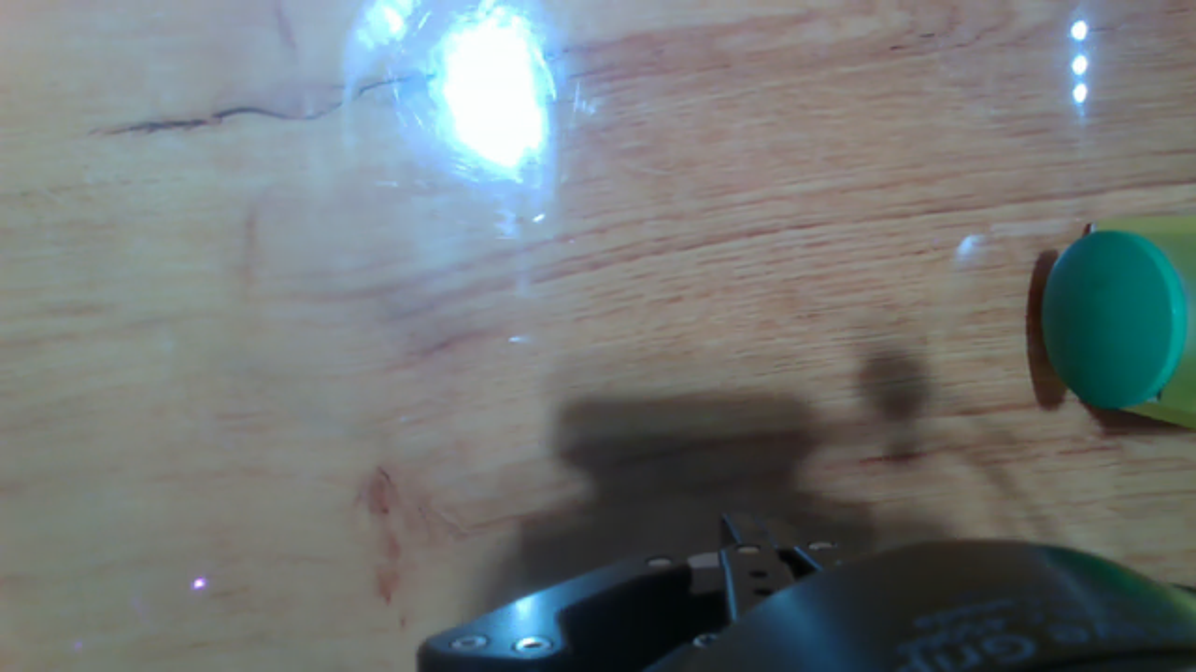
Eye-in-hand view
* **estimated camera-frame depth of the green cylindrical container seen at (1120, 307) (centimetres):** 27.5
